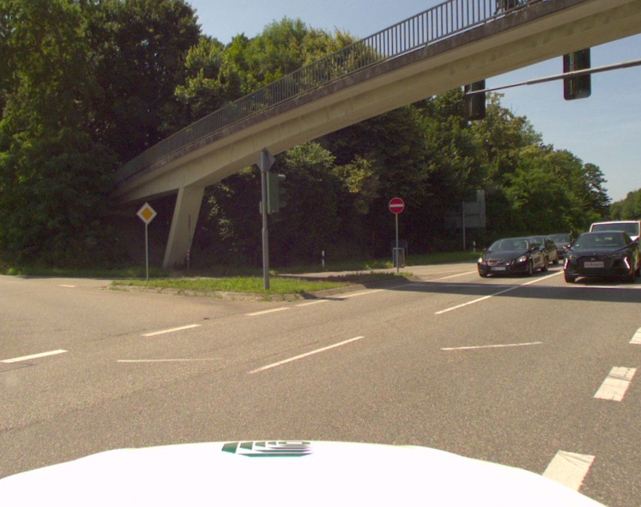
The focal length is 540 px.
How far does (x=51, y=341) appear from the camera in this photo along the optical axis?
8956 millimetres

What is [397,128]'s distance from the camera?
119ft

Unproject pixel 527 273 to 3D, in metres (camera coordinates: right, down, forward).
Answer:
(7.31, 0.70, 20.68)

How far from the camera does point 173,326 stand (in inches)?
402

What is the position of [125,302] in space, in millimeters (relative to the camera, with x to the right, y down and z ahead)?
(-5424, 1332, 14478)

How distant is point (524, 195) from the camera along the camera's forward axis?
64647 millimetres

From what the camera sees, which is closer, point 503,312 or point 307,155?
point 503,312

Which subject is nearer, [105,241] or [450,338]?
[450,338]

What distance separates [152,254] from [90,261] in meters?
4.63

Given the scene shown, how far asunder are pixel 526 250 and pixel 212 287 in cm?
1181

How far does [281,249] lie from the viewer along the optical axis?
103 feet

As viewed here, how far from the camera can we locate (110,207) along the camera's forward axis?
3206 centimetres

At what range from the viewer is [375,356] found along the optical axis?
720 cm

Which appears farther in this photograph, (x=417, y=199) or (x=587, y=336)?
(x=417, y=199)

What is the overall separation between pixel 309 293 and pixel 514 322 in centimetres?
665

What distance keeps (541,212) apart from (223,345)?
64.2m

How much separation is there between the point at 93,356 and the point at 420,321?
18.8 ft

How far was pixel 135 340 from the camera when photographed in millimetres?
8953

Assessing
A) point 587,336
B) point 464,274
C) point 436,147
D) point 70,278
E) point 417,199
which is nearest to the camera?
point 587,336

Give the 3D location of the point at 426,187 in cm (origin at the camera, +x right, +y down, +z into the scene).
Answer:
(825, -531, 4512)

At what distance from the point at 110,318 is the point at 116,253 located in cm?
1899

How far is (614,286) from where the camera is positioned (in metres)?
15.6

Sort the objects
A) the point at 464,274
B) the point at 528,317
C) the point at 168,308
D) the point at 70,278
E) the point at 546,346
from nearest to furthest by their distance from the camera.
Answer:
the point at 546,346 → the point at 528,317 → the point at 168,308 → the point at 464,274 → the point at 70,278
